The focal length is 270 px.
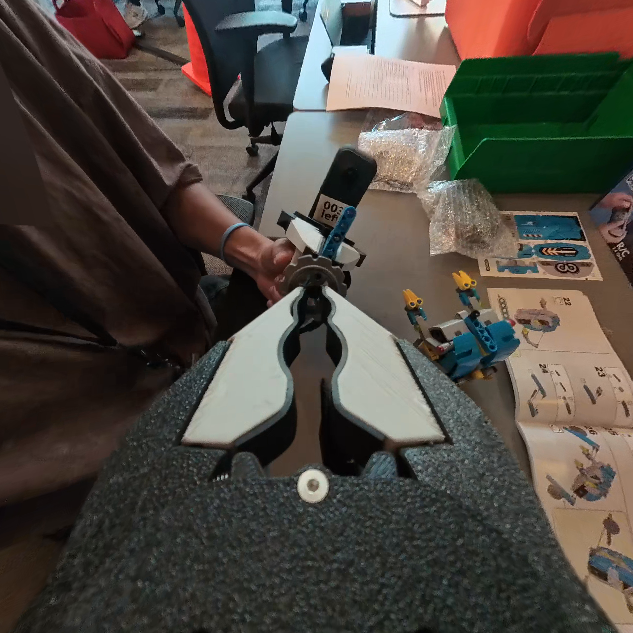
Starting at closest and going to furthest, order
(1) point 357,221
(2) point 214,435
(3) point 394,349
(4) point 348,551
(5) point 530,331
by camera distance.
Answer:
(4) point 348,551 → (2) point 214,435 → (3) point 394,349 → (5) point 530,331 → (1) point 357,221

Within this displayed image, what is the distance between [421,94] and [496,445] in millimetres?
728

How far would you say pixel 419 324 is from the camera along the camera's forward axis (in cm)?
28.5

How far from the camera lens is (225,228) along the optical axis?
382 millimetres

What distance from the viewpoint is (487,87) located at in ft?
1.583

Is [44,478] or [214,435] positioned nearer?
[214,435]

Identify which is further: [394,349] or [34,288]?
[34,288]

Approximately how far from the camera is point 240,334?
9.8 cm

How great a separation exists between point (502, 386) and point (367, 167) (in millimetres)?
312

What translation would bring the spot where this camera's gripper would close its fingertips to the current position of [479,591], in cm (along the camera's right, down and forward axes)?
(2.5, 5.6, -11.3)

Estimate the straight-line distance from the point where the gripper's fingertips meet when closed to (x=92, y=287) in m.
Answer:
0.267

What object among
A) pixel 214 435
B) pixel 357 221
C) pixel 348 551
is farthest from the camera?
pixel 357 221

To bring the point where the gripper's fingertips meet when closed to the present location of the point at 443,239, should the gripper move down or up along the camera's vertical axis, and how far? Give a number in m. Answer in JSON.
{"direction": "up", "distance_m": 0.101}

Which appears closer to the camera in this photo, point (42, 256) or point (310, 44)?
point (42, 256)

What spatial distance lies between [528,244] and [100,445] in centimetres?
63.8

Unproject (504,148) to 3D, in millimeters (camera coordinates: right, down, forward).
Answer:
(269, -240, 381)

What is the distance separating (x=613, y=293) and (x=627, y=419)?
0.181 metres

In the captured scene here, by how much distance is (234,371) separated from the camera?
3.24 inches

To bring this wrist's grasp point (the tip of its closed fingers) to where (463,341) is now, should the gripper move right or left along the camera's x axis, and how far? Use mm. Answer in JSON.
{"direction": "right", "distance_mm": 136}

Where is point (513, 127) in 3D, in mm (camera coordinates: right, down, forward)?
(393, -378, 530)

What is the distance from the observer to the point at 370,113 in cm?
55.7

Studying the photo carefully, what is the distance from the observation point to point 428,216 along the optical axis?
1.445 ft

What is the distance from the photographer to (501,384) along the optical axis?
0.339 meters

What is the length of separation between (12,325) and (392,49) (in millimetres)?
931

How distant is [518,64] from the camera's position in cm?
45.1

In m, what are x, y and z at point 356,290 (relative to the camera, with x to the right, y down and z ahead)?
(0.061, -0.039, 0.406)

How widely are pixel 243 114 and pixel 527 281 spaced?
3.761ft
